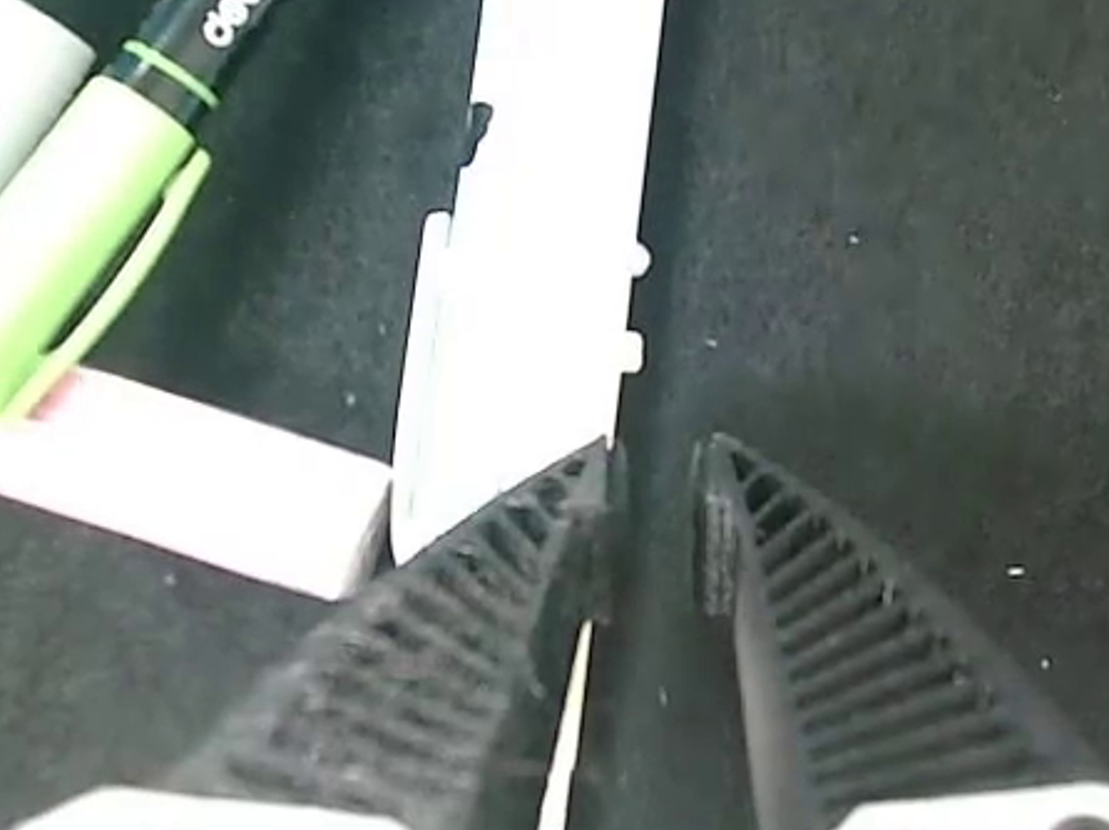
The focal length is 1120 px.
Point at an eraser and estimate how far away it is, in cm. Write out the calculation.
Pixel: (160, 485)
Edges: (15, 421), (367, 536)
Apparent size = sqrt((367 - 15)^2 + (536 - 421)^2) = 370 px
True size ≈ 4.0 cm
Distance from the camera = focal length * true size / apparent size = 1120 * 4.0 / 370 = 12.1 cm
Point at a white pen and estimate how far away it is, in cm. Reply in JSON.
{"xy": [553, 160], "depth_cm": 14.0}
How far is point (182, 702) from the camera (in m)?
0.139
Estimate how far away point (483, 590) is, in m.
0.104
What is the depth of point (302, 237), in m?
0.146
